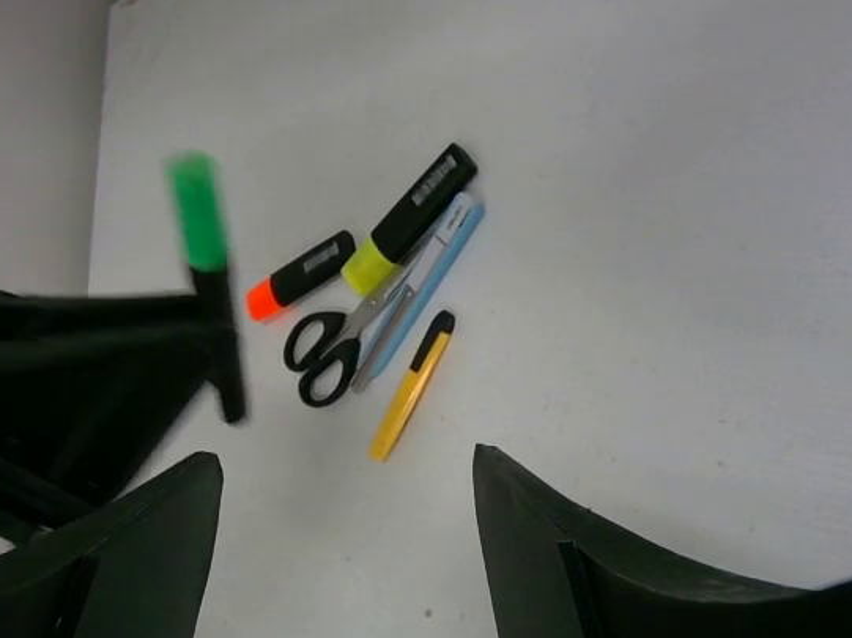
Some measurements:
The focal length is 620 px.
[INFO] the orange-tipped marker seen at (295, 279) approach-axis distance ahead of gripper: 24.6 cm.
[INFO] the yellow stick seen at (410, 393) range from camera: 36.5 cm.
[INFO] camera range to the scissors seen at (331, 348): 41.4 cm.
[INFO] remaining end effector advance to the silver-blue pen seen at (440, 263): 19.3 cm.
[INFO] the scissors seen at (331, 348) horizontal side vs hand: Left.
[INFO] the silver-blue pen seen at (440, 263) sideways correction: Right 4.6 cm.
[INFO] the orange-tipped marker seen at (295, 279) left or right of hand: Left.
